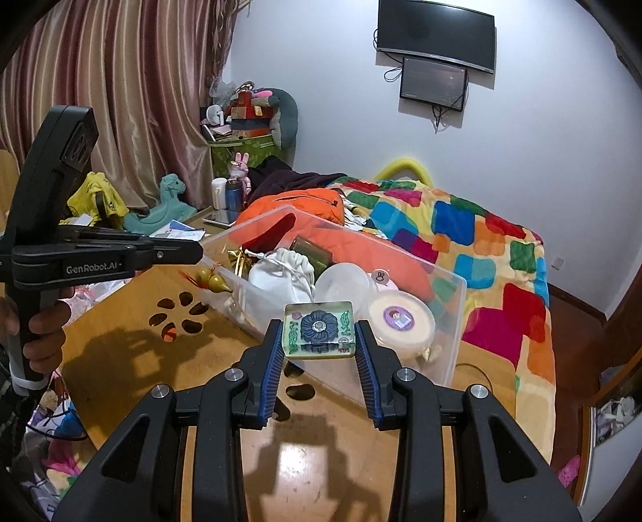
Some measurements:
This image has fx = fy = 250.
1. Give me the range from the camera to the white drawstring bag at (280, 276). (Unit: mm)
231 mm
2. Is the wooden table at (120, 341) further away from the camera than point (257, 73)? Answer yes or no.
No
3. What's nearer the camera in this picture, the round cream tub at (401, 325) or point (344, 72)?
The round cream tub at (401, 325)
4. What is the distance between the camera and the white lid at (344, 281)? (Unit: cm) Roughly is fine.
25 cm
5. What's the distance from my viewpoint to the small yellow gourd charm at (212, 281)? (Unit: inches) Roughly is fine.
8 in
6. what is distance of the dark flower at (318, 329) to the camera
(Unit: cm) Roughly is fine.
12 cm
